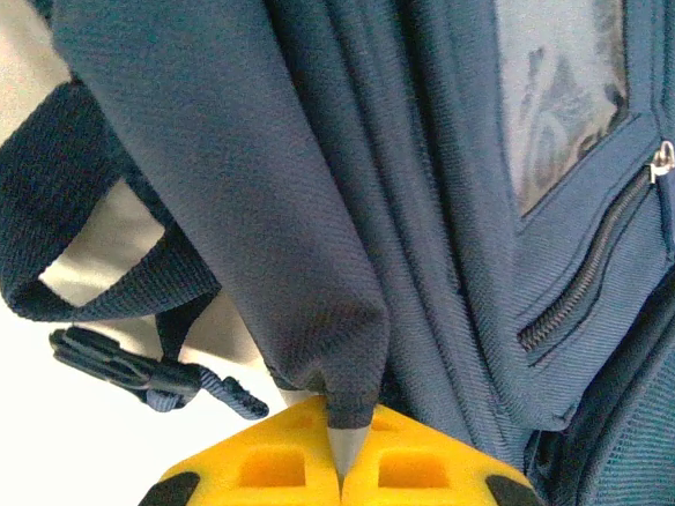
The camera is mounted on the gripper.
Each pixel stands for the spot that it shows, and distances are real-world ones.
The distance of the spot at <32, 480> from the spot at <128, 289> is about 2.6 in.
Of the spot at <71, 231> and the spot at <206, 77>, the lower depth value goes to the spot at <206, 77>.
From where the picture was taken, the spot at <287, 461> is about 2.8 in away.
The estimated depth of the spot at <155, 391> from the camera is 4.7 in.
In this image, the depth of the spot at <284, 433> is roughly 3.0 in.
